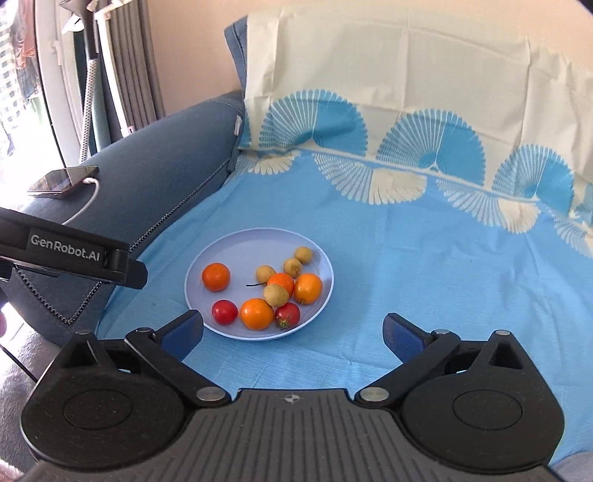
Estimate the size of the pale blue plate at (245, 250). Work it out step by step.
Real size ~ 19.0 cm
Opposite edges: (185, 284), (333, 284)
Size in the image = 333 - 185 = 148 px
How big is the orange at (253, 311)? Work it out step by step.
Real size ~ 3.8 cm
Opposite edges: (244, 302), (268, 326)
Size in the image = sqrt((268 - 244)**2 + (326 - 302)**2) = 34 px
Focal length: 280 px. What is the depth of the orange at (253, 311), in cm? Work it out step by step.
Depth = focal length * real size / size in the image = 280 * 3.8 / 34 = 31.3 cm
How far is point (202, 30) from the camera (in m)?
0.68
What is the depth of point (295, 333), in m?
0.31
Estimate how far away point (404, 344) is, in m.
0.10
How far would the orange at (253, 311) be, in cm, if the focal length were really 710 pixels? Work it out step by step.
Depth = focal length * real size / size in the image = 710 * 3.8 / 34 = 79.4 cm
